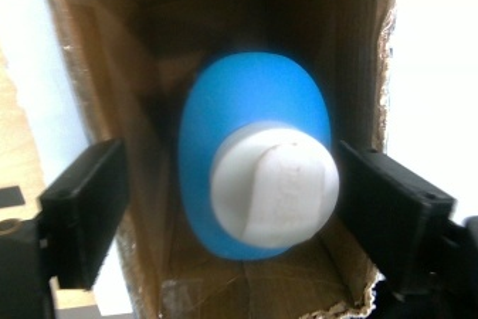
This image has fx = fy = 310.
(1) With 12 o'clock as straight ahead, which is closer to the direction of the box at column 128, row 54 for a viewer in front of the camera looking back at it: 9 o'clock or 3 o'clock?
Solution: 3 o'clock
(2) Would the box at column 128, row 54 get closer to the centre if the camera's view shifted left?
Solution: yes
